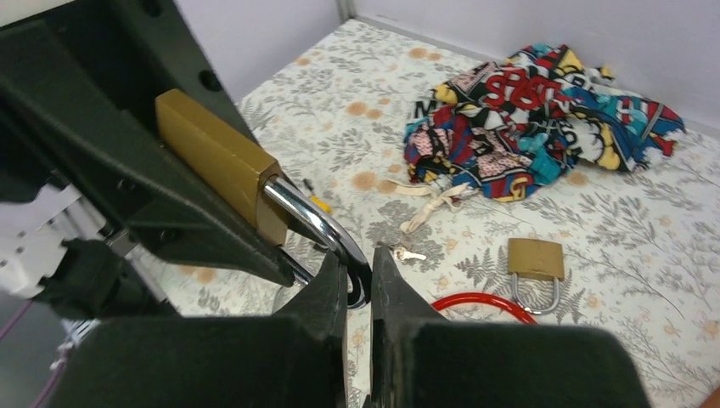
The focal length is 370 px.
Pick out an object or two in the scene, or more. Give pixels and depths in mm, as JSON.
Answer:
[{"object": "small loose key", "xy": [410, 253], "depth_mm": 514}]

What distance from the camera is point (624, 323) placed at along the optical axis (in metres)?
0.421

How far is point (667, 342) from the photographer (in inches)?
15.87

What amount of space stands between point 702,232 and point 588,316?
0.197 metres

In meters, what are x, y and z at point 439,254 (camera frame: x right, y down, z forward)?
(0.105, 0.064, 0.508)

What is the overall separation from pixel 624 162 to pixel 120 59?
0.592 meters

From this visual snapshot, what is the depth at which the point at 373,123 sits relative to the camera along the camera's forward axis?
26.70 inches

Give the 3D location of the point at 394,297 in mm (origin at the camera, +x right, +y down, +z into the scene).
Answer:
(8, 22, 90)

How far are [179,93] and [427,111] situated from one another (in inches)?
22.02

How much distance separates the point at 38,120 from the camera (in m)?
0.119

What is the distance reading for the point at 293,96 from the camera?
765 mm

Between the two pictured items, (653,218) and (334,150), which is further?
(334,150)

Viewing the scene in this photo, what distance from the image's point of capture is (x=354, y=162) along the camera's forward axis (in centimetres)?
63.0

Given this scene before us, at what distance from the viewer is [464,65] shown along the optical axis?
2.397 feet

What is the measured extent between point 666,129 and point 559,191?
191mm

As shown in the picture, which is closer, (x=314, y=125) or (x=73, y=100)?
(x=73, y=100)

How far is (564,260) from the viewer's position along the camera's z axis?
474mm
